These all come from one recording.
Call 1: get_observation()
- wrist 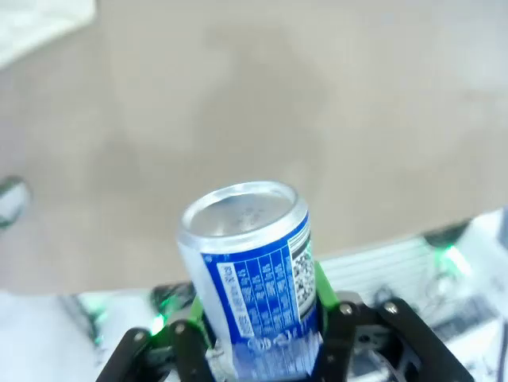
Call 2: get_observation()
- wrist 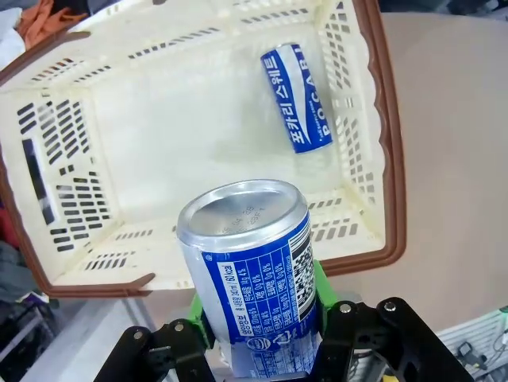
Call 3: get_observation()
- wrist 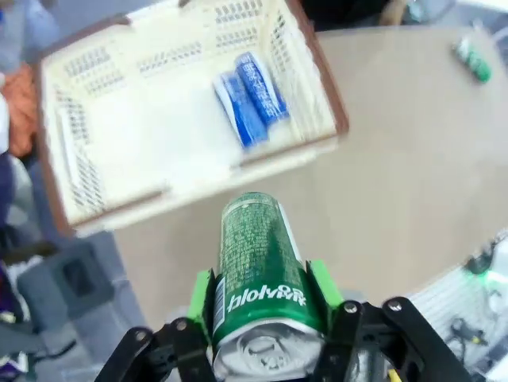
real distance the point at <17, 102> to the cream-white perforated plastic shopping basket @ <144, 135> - 869 mm
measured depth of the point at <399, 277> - 553 mm
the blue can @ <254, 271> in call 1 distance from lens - 93 mm
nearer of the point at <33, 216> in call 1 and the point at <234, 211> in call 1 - the point at <234, 211> in call 1
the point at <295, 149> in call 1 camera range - 314 mm
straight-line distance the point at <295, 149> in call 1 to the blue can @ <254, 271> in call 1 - 239 mm
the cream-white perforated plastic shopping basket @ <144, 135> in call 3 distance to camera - 509 mm
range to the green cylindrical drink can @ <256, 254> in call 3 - 141 mm
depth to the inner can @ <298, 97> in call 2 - 321 mm
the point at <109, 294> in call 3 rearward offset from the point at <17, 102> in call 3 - 348 mm
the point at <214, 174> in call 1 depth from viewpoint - 319 mm
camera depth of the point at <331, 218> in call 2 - 308 mm
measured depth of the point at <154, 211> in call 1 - 333 mm
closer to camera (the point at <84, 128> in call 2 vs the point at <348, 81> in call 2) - the point at <348, 81> in call 2
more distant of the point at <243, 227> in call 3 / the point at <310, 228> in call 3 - the point at <310, 228> in call 3
